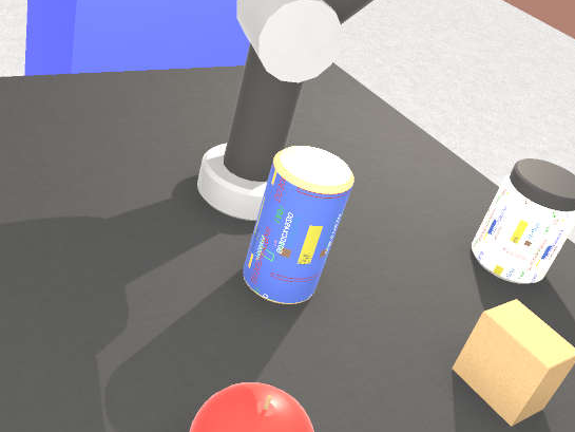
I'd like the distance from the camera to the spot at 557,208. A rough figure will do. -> 685 mm
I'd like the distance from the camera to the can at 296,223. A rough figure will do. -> 569 mm
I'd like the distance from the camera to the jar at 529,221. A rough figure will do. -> 694 mm
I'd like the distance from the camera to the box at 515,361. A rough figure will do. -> 554 mm
